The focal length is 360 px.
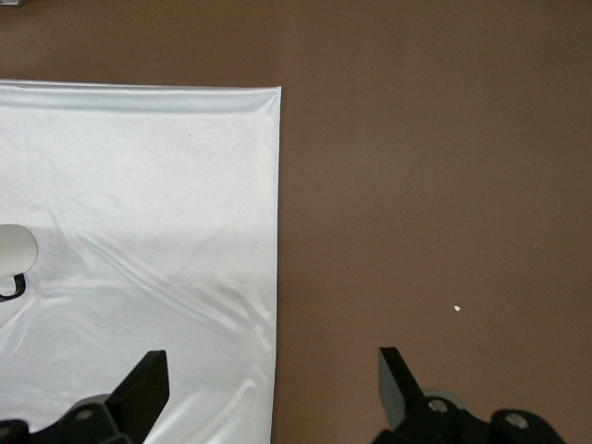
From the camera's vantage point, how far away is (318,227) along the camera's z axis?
1.948 ft

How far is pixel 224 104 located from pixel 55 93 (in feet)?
0.934

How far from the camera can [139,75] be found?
58.6 centimetres

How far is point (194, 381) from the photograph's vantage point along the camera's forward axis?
61.5 cm

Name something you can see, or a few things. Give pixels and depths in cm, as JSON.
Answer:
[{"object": "mug", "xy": [14, 248], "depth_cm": 56.6}]

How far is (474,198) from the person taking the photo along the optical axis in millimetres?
582

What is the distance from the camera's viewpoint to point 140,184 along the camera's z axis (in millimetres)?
599

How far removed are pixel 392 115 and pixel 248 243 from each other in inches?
12.43

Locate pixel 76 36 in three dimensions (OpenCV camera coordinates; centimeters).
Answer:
(-36.7, -30.9, 58.5)

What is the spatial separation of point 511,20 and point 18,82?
0.808 metres

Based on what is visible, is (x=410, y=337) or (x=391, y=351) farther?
(x=410, y=337)

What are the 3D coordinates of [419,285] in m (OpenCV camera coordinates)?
(0.202, 0.103, 0.595)

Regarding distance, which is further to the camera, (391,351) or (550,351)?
(550,351)

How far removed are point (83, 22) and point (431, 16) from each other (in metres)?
0.565

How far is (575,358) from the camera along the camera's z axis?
1.950 feet

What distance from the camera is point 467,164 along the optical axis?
1.898ft

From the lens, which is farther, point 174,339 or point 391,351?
point 174,339

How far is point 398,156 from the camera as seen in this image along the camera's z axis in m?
0.581
